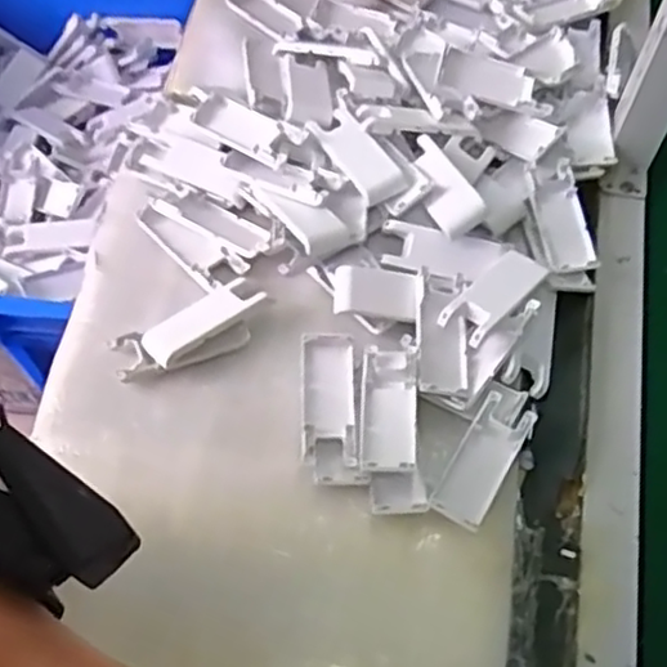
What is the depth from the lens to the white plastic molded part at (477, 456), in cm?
56.0
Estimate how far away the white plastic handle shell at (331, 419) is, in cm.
57.3
